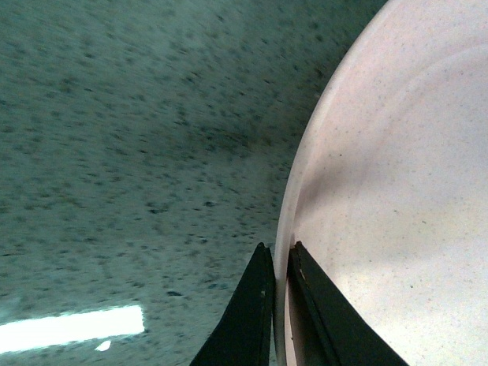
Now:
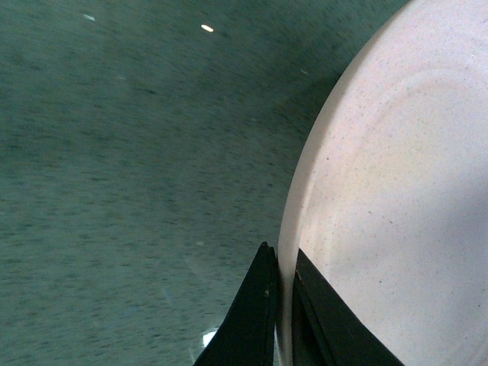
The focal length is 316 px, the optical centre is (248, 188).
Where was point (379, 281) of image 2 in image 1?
moved
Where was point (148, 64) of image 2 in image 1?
out of view
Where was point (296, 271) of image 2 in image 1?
on the gripper
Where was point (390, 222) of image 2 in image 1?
moved
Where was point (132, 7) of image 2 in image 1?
out of view
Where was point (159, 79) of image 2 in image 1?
out of view
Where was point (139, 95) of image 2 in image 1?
out of view
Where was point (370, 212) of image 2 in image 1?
moved
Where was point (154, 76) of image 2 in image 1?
out of view
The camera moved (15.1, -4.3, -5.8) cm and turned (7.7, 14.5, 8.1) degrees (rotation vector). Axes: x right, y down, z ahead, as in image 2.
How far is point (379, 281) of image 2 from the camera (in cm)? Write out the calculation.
Match in image 1: it moved, so can't triangulate
Depth by eye ≈ 12.8 cm
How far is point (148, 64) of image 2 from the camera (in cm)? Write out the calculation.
Match in image 1: out of view, so can't triangulate
Depth by eye ≈ 22.8 cm
